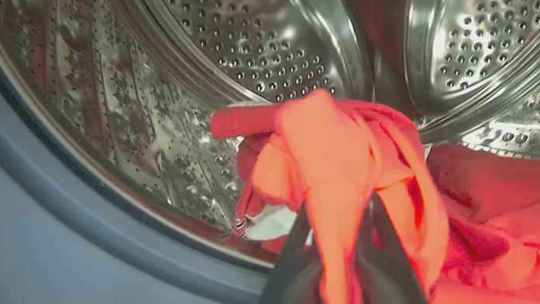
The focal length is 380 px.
Prompt: The spot at pixel <19, 122> and the spot at pixel <198, 244>: which one is nearer to the camera?
Response: The spot at pixel <19, 122>.

Prompt: What's the depth to the spot at pixel <135, 270>? [inches]
Response: 8.3 inches.

Prompt: how far away is the spot at pixel <101, 252> from the camera in this shot
[inches]
Response: 8.2 inches.

Prompt: Calculate the distance from the spot at pixel <19, 122> to the spot at pixel <135, 270>. [inches]
Response: 3.6 inches.

